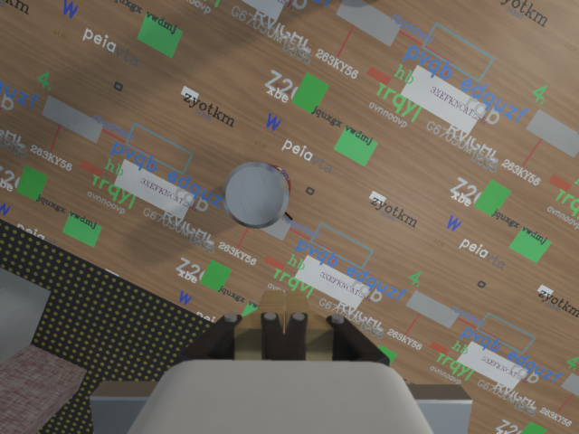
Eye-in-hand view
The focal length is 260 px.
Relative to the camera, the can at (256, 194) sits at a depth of 199 millimetres.
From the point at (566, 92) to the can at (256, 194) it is 391 millimetres.
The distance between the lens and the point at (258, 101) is 313 millimetres.
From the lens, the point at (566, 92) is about 305 millimetres away.
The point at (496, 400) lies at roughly 382 millimetres from the camera.
